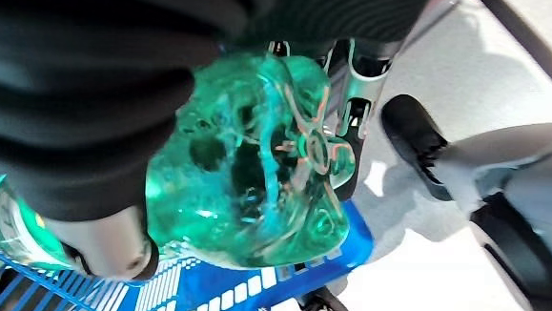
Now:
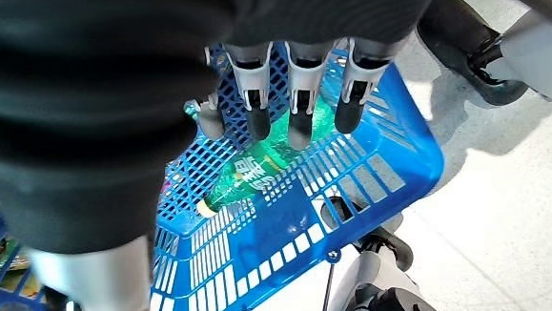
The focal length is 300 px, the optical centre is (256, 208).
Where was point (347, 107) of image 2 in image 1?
moved
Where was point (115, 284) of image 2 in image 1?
moved
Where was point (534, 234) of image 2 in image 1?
out of view
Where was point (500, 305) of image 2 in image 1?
out of view
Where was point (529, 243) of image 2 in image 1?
out of view
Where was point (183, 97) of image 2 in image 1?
on the gripper
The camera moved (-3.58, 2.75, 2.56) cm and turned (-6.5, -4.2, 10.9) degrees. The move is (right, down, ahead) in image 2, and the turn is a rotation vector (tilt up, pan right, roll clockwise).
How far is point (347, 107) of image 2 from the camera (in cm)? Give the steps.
Same point in image 1: it moved, so can't triangulate
Depth ≈ 16.2 cm
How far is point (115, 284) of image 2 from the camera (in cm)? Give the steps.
Same point in image 1: it moved, so can't triangulate
Depth ≈ 9.6 cm
